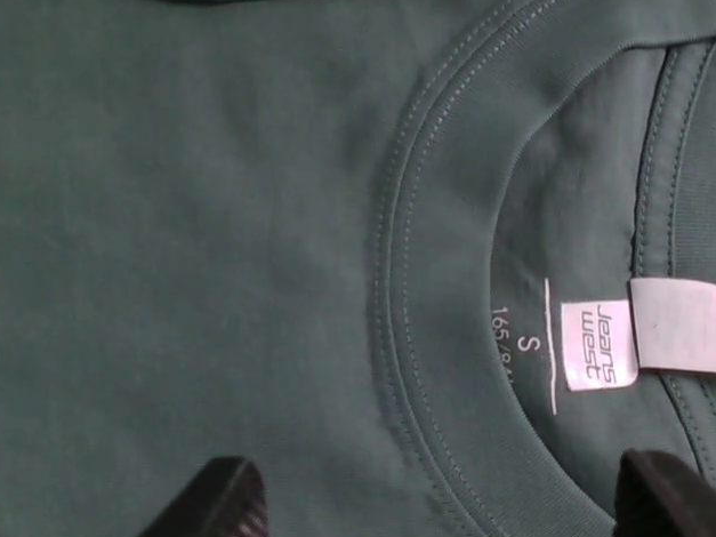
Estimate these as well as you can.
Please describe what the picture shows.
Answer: The picture shows a close view of a dark green garment with a round neckline, a small brand label and printed size markings inside it, and dark gripper tips at the lower edge.
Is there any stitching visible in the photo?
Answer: Yes, there is.
Find the depth of the crew-neck collar at 452,174. Measure in cm.
Answer: 23.8 cm from the camera.
Looking at this photo, what's the depth of pixel 270,449 in cm?
Answer: 23.1 cm or so.
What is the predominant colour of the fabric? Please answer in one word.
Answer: Green
How distant is pixel 712,400 from the crew-neck collar at 452,174 in cm?
Answer: ~7.8 cm
